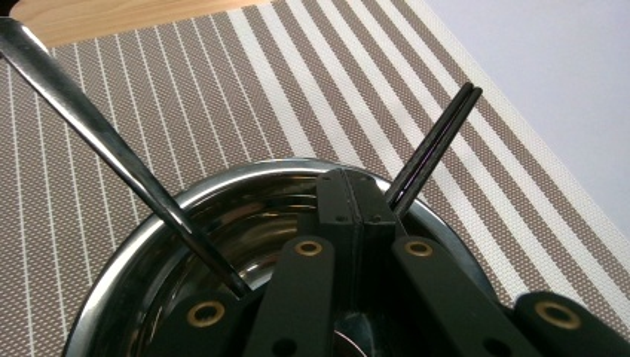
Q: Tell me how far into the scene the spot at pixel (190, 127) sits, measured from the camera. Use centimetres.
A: around 19.0 centimetres
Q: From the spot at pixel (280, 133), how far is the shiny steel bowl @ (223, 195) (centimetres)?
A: around 8.1 centimetres
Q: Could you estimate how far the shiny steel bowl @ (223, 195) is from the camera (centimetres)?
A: around 12.0 centimetres
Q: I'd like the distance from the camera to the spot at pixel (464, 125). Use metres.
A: around 0.206 metres
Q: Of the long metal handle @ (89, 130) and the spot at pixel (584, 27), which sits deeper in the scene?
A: the spot at pixel (584, 27)
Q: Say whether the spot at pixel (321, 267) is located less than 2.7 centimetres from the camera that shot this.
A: no
